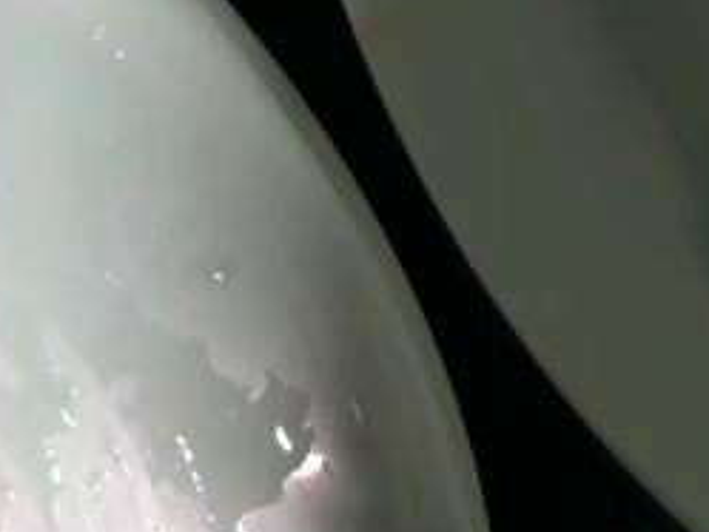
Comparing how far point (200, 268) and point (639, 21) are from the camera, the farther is point (200, 268).
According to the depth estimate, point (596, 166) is 3 in from the camera.
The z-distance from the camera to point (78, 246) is 4 in.
